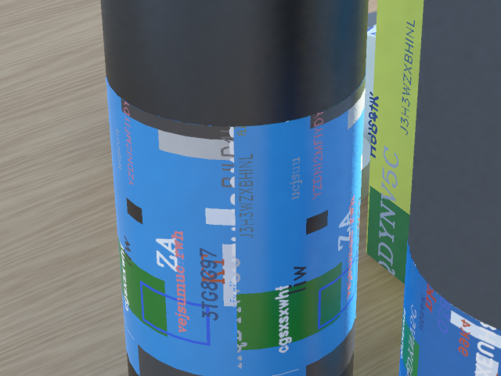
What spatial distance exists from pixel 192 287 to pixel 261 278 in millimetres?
24

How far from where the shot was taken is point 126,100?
40.5cm

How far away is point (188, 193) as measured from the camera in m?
0.406

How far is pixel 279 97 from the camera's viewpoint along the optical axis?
388mm

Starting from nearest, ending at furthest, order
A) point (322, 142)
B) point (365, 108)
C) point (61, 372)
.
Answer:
1. point (322, 142)
2. point (61, 372)
3. point (365, 108)

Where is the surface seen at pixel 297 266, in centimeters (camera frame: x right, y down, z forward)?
(1.6, 2.6, 42.3)

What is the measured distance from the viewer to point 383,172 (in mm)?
573

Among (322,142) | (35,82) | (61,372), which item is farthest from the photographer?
(35,82)

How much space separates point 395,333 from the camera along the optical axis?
0.553 metres

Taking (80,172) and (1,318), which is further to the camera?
(80,172)

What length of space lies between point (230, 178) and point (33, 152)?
0.318m

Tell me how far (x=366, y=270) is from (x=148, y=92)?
22.9cm

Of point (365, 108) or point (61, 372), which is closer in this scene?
point (61, 372)

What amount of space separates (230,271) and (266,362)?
0.134ft

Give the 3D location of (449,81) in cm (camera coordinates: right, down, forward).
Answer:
(4.5, -2.4, 28.6)

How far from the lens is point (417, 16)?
51.8cm

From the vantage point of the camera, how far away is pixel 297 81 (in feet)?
1.272

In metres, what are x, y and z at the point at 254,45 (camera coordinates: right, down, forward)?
(0.001, -0.042, 0.377)

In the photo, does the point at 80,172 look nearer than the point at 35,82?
Yes

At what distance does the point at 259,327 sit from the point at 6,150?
12.19 inches

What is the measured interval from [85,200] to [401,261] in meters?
0.172

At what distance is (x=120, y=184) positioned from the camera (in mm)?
430

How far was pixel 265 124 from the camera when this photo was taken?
1.284 feet
